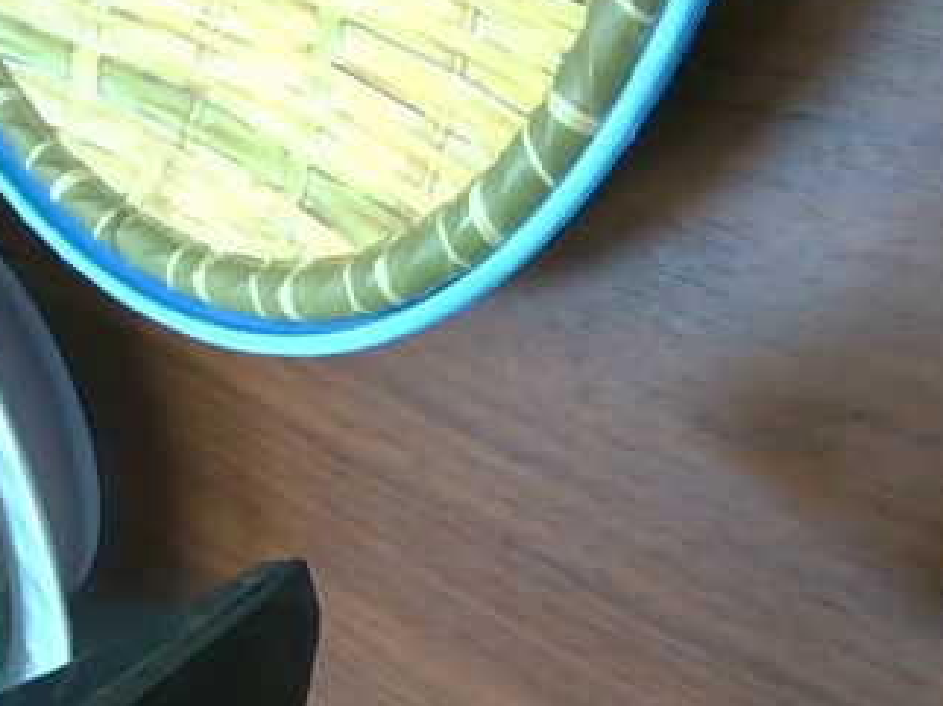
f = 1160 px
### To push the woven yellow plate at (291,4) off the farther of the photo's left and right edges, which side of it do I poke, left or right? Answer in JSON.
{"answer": "left"}

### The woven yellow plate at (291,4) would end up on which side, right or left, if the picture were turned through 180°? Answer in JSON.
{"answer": "right"}

